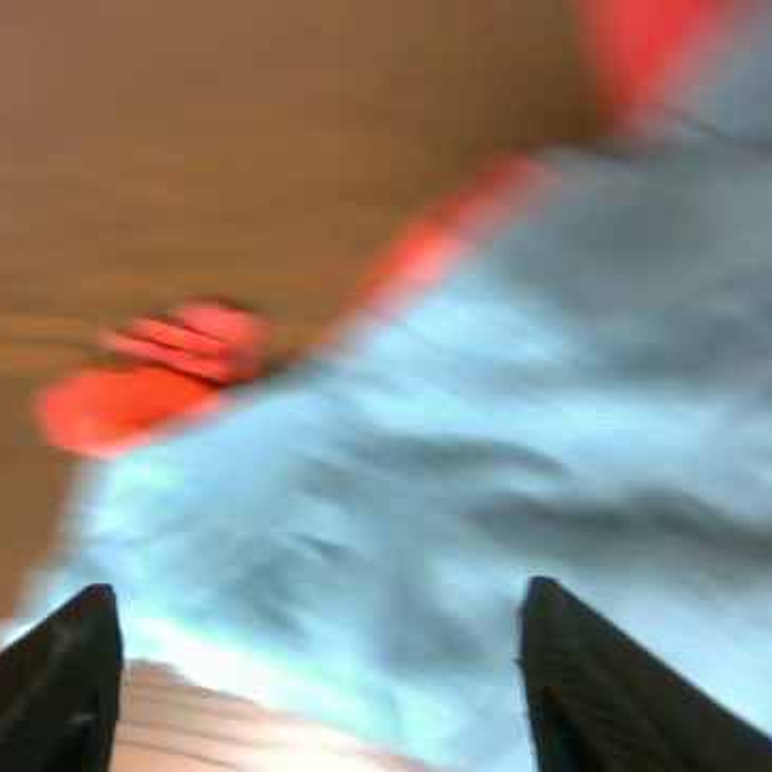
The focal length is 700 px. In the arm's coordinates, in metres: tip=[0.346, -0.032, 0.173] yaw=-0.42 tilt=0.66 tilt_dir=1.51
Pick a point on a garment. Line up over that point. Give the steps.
Garment: at (672, 414)
Spot straight below the gripper: (442, 557)
Error right in the picture: about 0.085 m
Error up in the picture: about 0.053 m
Picture right, in the arm's axes = (cos(yaw), sin(yaw)) = (cos(-0.42), sin(-0.42)) = (0.913, -0.408)
Picture up, in the arm's axes = (-sin(yaw), cos(yaw)) = (0.408, 0.913)
Move = error right * picture right + error up * picture up = 0.085 * (0.913, -0.408) + 0.053 * (0.408, 0.913) = (0.099, 0.014) m
Target = tip + move = (0.346, -0.032) + (0.099, 0.014) = (0.445, -0.018) m
Distance to move = sqrt(0.099^2 + 0.014^2) = 0.100 m
Already lined up (within 0.02 m)? 0.100 >= 0.02, so no
